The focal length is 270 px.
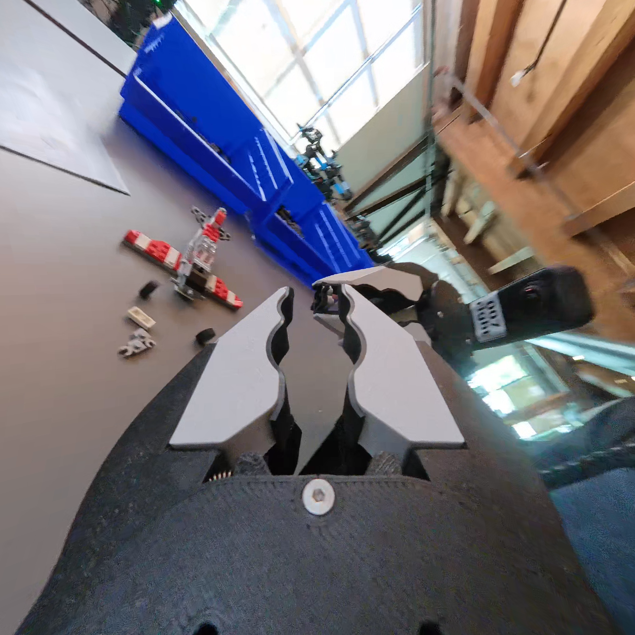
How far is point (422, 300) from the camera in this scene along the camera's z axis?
233 millimetres

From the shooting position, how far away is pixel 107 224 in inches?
8.26

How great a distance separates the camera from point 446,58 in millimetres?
3683

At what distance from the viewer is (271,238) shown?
1.502ft

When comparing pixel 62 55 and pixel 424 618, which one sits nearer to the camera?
pixel 424 618

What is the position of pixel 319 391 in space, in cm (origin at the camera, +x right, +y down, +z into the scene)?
(0.2, 9.0, 32.2)

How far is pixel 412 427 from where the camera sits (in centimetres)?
6.7

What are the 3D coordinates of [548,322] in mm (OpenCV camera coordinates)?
(158, 3, 183)

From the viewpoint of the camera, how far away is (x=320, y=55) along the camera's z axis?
2.870m

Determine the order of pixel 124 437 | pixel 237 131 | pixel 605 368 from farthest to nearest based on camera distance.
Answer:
pixel 605 368 → pixel 237 131 → pixel 124 437

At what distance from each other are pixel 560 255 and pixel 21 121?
17.947ft

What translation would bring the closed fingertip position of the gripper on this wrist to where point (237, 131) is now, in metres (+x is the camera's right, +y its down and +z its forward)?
(-0.173, -0.388, 0.427)

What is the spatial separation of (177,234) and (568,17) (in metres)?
4.280

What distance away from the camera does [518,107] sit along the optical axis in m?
3.648

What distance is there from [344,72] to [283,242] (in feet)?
12.873

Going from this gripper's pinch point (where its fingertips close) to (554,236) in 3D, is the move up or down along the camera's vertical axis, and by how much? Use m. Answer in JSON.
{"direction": "up", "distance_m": 1.202}

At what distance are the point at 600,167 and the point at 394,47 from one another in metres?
2.838

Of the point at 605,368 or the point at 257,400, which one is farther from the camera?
the point at 605,368

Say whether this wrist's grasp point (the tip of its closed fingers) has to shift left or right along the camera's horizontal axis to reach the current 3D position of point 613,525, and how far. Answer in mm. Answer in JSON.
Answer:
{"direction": "right", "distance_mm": 203}

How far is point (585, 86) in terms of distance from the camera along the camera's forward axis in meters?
2.523

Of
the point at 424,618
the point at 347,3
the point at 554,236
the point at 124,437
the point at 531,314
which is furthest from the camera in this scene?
the point at 554,236

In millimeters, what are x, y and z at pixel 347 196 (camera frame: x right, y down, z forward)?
(310, -1238, 2729)

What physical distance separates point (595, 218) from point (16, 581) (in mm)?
4921

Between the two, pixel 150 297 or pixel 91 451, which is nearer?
pixel 91 451

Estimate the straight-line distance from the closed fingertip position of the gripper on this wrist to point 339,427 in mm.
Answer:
211

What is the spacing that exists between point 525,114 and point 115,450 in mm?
5341

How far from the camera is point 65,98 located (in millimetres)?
256
